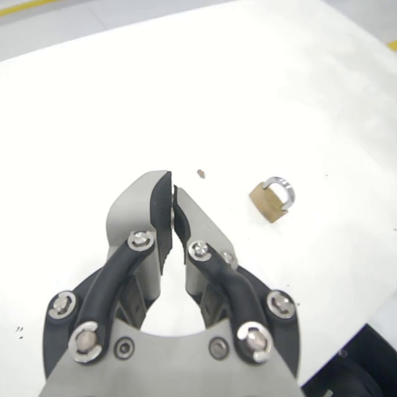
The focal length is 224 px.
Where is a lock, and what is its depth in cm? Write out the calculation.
Location: (267, 207)
Endpoints: (262, 182), (287, 212)
Size in pixels = sqrt((287 - 262)**2 + (212 - 182)**2) = 39 px
True size ~ 4.3 cm
Depth = focal length * true size / size in pixels = 224 * 4.3 / 39 = 24.7 cm
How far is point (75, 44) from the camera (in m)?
0.38
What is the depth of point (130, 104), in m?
0.33
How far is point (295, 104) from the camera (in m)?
0.36
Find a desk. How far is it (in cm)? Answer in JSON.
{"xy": [83, 107], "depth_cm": 32.3}
